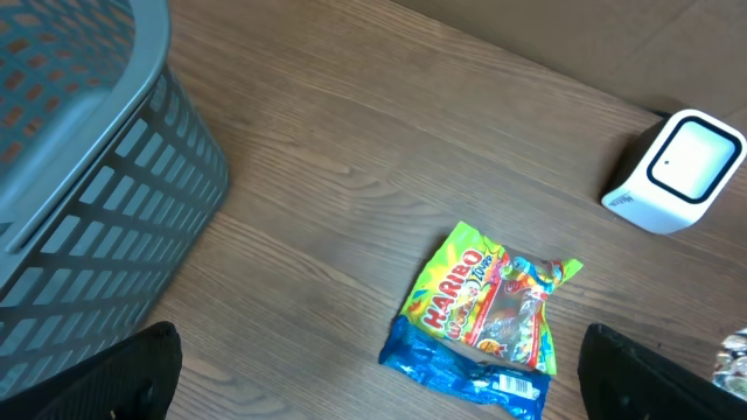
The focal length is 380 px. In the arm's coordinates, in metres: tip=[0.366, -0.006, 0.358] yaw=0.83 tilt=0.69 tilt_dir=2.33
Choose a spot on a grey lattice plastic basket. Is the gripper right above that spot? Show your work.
Grey lattice plastic basket: pixel (114, 175)
Going straight down, the gripper lands at: (354, 308)
Gap right in the picture ≈ -0.158 m
Gap up in the picture ≈ 0.086 m
Picture right, in the arm's axes = (cos(yaw), sin(yaw)) = (cos(0.83), sin(0.83)) = (0.675, 0.738)
Picture up, in the arm's axes = (-sin(yaw), cos(yaw)) = (-0.738, 0.675)
Move = gap right * picture right + gap up * picture up = -0.158 * (0.675, 0.738) + 0.086 * (-0.738, 0.675) = (-0.170, -0.059) m
New position = tip + move = (0.366, -0.006) + (-0.170, -0.059) = (0.196, -0.065) m
Distance to move = sqrt((-0.170)^2 + (-0.059)^2) = 0.180 m
Lined up (within 0.02 m)? 0.180 >= 0.02, so no
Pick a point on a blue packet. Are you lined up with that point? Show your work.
Blue packet: pixel (486, 384)
Going straight down, the gripper lands at: (354, 308)
Gap right in the picture ≈ 0.140 m
Gap up in the picture ≈ -0.076 m
Picture right, in the arm's axes = (cos(yaw), sin(yaw)) = (cos(0.83), sin(0.83)) = (0.675, 0.738)
Picture up, in the arm's axes = (-sin(yaw), cos(yaw)) = (-0.738, 0.675)
Move = gap right * picture right + gap up * picture up = 0.140 * (0.675, 0.738) + (-0.076) * (-0.738, 0.675) = (0.151, 0.052) m
New position = tip + move = (0.366, -0.006) + (0.151, 0.052) = (0.517, 0.046) m
Distance to move = sqrt(0.151^2 + 0.052^2) = 0.160 m
Lined up (within 0.02 m)? 0.160 >= 0.02, so no
